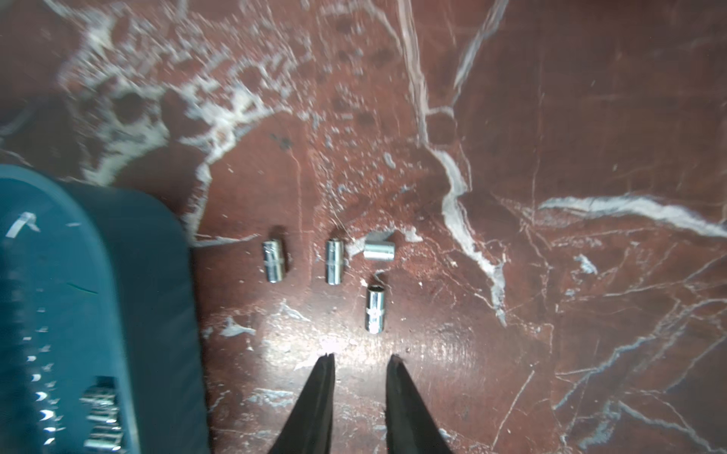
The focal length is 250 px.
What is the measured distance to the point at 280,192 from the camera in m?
0.17

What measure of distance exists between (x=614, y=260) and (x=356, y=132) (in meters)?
0.17

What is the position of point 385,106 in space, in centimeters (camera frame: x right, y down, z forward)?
(1.7, -6.7, 15.7)

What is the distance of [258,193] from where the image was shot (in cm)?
17.1

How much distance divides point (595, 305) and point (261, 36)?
26.1cm

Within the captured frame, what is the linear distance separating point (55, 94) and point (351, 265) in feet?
0.76

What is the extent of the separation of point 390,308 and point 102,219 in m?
0.16

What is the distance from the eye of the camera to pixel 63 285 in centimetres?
18.9

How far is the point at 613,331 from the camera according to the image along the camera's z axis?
0.16 m

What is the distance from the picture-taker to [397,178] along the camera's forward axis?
0.530 feet

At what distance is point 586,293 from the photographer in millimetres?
159

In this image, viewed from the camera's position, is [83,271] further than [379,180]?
Yes

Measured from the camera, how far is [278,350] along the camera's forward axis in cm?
18.3

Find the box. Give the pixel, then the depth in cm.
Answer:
(137,275), 12.4 cm

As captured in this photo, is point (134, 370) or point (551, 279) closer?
point (134, 370)

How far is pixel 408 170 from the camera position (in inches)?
6.32

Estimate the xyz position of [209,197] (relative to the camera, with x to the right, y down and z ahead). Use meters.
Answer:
(-0.101, -0.016, 0.174)

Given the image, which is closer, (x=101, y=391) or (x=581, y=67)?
(x=581, y=67)
